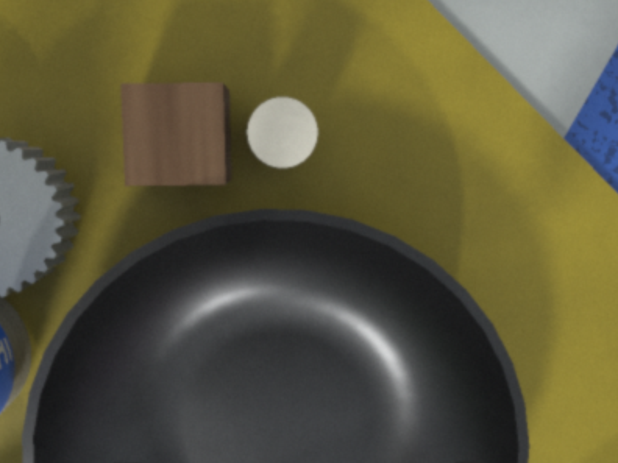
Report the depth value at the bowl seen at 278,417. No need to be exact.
23cm
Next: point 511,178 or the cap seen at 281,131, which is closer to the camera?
The cap seen at 281,131
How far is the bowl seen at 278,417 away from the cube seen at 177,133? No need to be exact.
9cm
